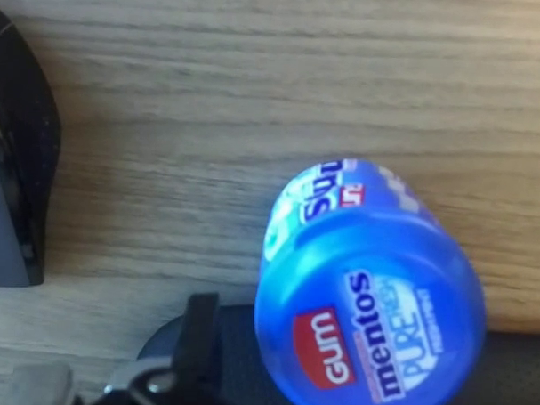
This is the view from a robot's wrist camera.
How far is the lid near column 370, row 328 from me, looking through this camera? Estimated at 0.14 m.
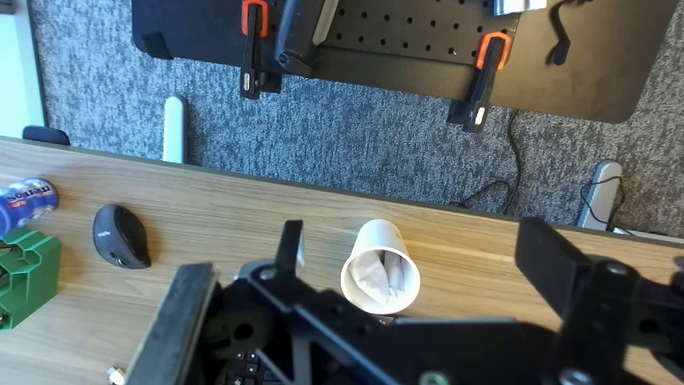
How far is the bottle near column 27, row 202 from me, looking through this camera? Estimated at 0.53 m.
